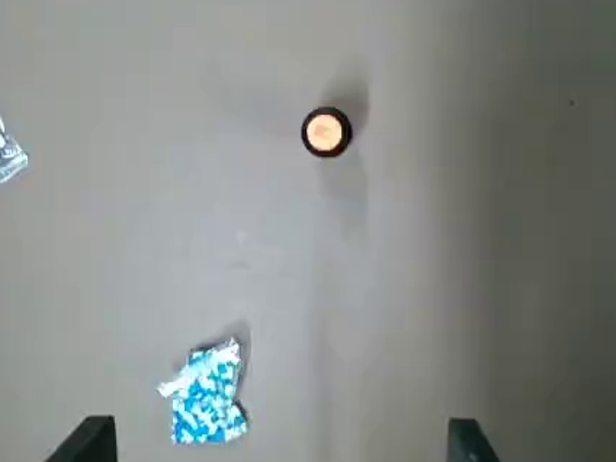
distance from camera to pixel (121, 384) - 621 millimeters
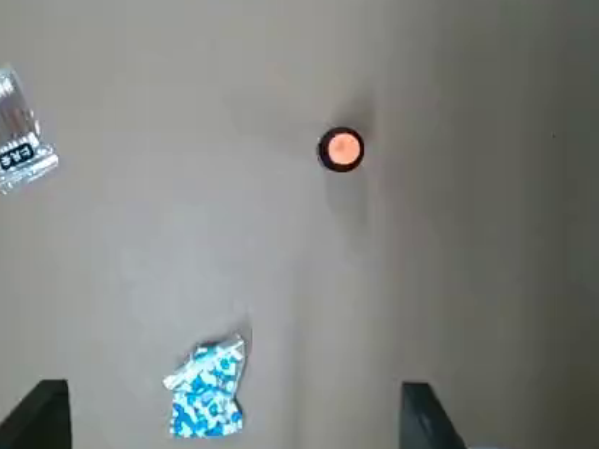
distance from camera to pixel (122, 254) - 631 millimeters
